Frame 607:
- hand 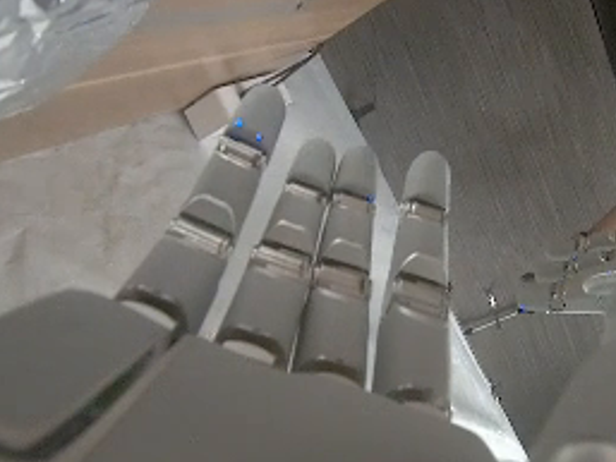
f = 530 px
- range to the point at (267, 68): 0.75 meters
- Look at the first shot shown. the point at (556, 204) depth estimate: 1.73 meters
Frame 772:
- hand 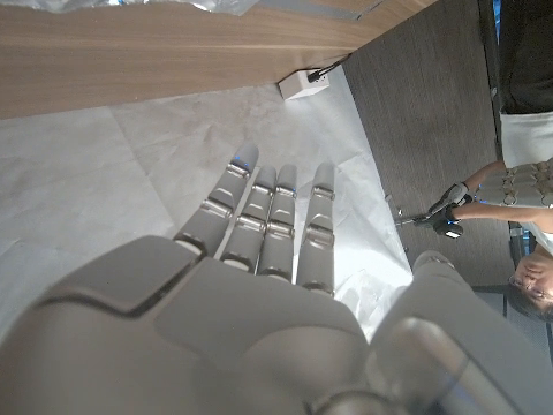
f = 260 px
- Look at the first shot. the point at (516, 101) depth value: 1.69 meters
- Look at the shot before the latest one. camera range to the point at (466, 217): 1.88 meters
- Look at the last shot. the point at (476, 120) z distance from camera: 1.43 meters
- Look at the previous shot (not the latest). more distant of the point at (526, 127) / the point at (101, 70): the point at (526, 127)
